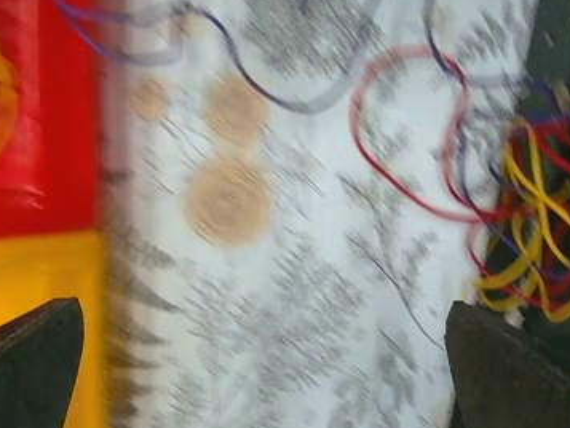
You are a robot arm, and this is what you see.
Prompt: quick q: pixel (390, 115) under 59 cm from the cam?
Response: Yes.

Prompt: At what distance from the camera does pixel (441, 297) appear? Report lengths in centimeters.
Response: Pixel (441, 297) sits about 27.3 cm away.

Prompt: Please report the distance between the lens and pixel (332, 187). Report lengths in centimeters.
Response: 27.3 cm from the camera.

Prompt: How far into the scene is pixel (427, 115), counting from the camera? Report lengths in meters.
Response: I'd estimate 0.263 m.

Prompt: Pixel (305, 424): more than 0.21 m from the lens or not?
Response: Yes.

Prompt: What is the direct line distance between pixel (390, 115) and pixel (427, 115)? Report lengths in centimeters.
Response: My estimate is 1.5 cm.

